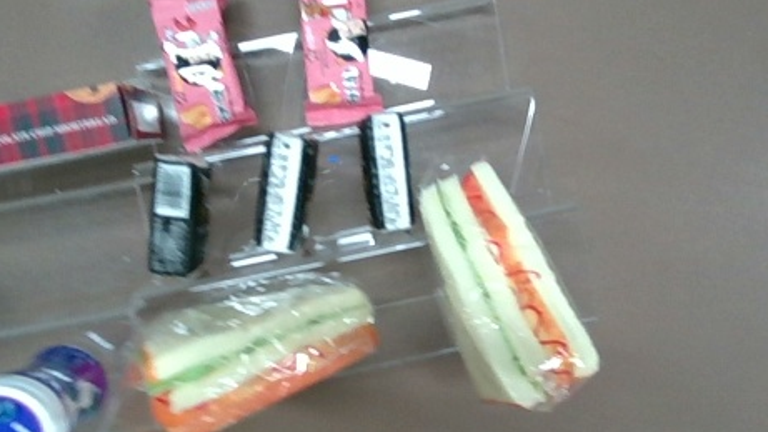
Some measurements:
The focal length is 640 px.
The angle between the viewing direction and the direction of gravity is 5°.
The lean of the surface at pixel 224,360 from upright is 43°.
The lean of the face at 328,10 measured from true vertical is 89°.
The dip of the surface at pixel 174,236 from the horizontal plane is 4°.
